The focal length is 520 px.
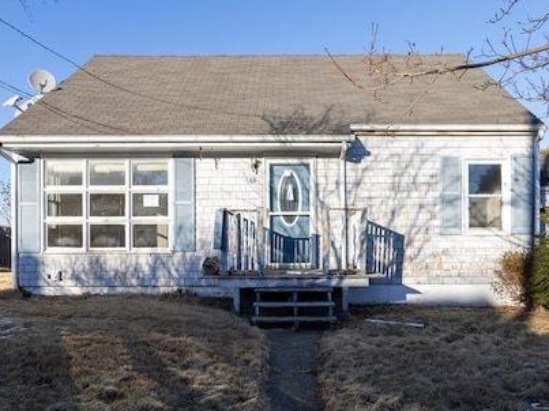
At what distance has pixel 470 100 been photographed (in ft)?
35.7

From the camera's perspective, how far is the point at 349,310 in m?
9.27

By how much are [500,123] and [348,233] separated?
141 inches

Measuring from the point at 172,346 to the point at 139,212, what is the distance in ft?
15.0

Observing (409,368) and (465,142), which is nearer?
(409,368)

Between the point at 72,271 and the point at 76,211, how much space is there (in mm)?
1157

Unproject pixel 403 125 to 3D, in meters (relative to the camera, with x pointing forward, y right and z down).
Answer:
(9.77, 2.45, -1.50)

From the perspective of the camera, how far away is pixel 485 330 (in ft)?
24.9

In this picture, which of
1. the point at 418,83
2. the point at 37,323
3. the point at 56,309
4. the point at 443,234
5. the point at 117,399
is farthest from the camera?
the point at 418,83

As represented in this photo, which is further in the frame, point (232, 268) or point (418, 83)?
point (418, 83)

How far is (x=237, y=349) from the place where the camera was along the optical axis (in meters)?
6.26

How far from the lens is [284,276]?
835 centimetres

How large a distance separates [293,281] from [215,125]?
11.7 feet

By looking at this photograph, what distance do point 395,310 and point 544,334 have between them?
101 inches

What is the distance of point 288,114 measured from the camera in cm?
1052

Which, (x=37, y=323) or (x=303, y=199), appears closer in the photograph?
(x=37, y=323)

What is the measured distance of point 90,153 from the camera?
33.1ft

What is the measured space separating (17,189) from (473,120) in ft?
28.9

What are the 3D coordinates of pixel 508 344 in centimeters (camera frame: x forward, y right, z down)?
(659, 310, 184)

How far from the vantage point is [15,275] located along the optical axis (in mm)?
10032

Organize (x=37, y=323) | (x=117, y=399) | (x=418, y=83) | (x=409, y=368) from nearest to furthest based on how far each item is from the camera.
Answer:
1. (x=117, y=399)
2. (x=409, y=368)
3. (x=37, y=323)
4. (x=418, y=83)

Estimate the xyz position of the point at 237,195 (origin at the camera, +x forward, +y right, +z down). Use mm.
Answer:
(9977, -697, -187)

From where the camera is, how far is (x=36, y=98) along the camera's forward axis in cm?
1136
